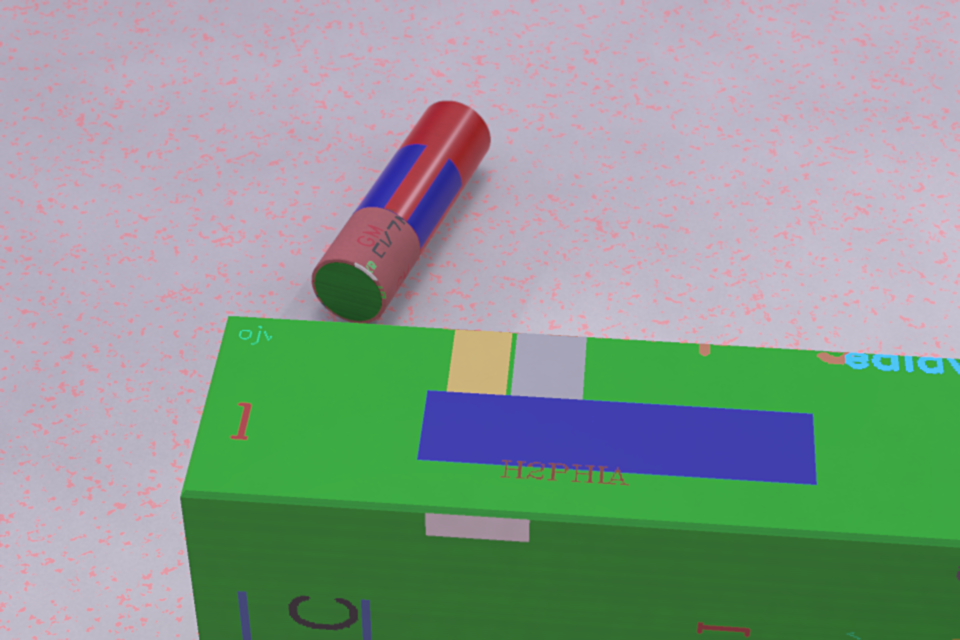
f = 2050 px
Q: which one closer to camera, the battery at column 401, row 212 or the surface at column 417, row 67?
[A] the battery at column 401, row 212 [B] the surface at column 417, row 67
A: [A] the battery at column 401, row 212
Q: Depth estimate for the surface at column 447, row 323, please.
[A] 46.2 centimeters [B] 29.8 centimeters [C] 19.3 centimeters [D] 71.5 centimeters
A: [A] 46.2 centimeters
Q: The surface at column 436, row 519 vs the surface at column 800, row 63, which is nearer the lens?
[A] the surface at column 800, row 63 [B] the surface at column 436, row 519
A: [B] the surface at column 436, row 519
